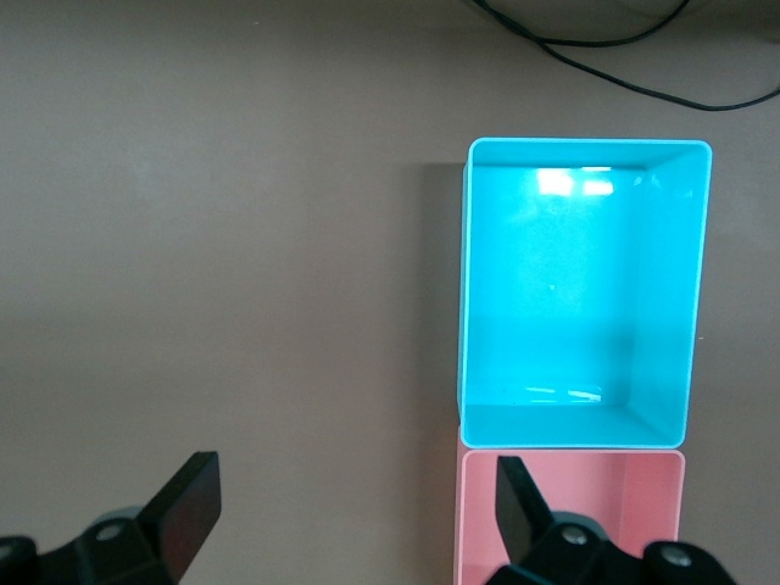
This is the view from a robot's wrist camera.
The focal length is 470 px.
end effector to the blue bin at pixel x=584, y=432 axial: 0.35 m
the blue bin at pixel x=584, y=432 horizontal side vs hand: right
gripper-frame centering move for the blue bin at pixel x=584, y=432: 0.23 m to the right / 0.14 m down
